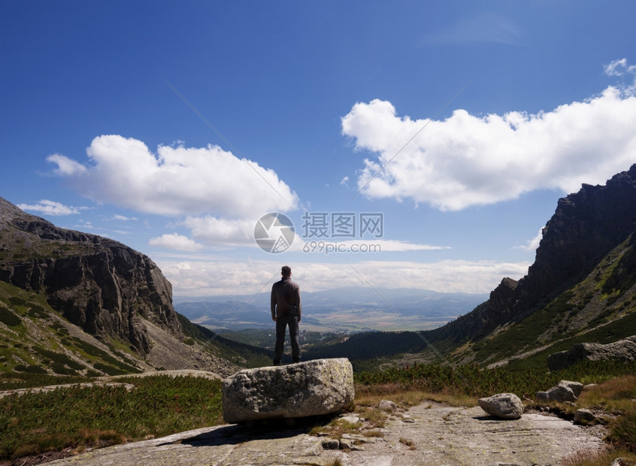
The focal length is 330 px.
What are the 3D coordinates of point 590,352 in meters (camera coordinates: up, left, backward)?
(-11.69, -26.74, -31.97)

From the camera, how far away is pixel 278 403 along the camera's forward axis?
419 inches

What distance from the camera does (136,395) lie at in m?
19.2

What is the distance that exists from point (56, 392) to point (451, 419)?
2034 cm

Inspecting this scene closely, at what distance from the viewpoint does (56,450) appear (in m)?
11.1

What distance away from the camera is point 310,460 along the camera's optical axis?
8.28 m

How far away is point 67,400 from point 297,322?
13.7m

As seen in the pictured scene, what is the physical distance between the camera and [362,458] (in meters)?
8.61

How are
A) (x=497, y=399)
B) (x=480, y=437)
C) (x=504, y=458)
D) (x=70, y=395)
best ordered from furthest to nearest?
1. (x=70, y=395)
2. (x=497, y=399)
3. (x=480, y=437)
4. (x=504, y=458)

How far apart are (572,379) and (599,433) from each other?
11.6 metres

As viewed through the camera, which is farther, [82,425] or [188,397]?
[188,397]

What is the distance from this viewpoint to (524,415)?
11820 millimetres

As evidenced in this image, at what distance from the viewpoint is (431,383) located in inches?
680

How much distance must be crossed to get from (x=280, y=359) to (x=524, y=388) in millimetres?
12081

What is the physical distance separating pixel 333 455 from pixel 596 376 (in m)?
18.2

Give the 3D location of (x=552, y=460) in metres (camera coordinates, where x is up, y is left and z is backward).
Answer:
(-5.54, -5.71, -7.95)

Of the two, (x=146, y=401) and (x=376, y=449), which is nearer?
(x=376, y=449)

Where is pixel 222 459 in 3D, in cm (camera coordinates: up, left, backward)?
(-597, 253, -859)

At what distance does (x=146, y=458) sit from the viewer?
366 inches

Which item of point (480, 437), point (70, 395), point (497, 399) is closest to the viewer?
point (480, 437)

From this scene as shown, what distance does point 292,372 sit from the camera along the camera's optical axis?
10914 millimetres

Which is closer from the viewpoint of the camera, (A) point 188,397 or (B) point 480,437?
(B) point 480,437

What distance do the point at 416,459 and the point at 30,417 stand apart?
1592cm
